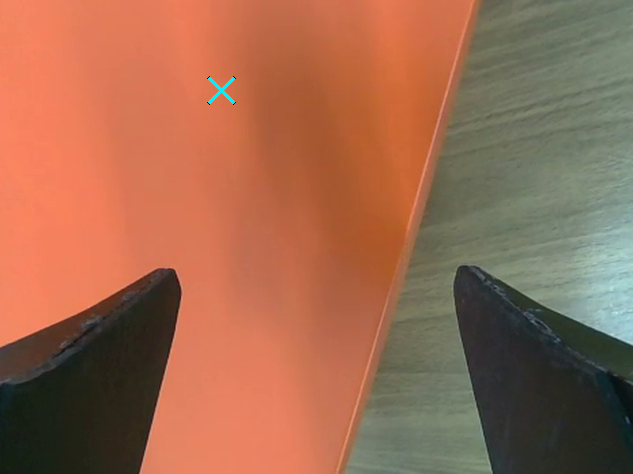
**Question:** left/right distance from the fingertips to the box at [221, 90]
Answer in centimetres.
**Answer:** 3.4 centimetres left

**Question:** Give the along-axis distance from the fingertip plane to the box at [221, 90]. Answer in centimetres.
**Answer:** 7.4 centimetres

